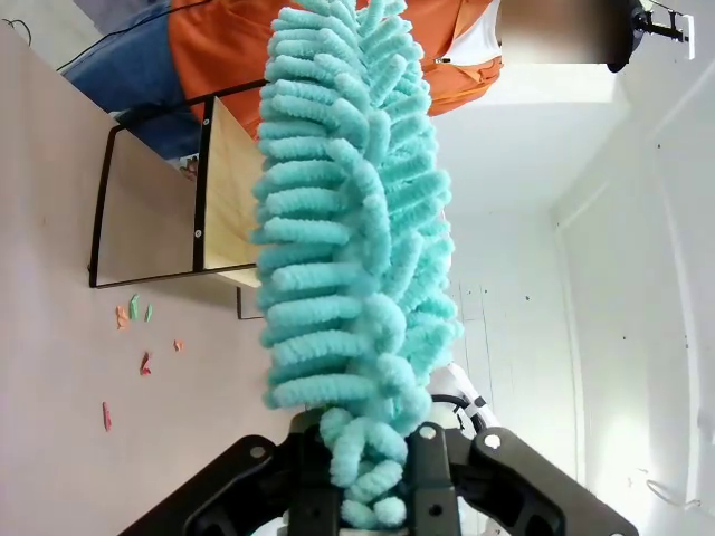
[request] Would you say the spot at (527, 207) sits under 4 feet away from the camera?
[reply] No
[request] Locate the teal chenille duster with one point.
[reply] (352, 223)
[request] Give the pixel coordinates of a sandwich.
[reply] I can't find the sandwich in this picture.
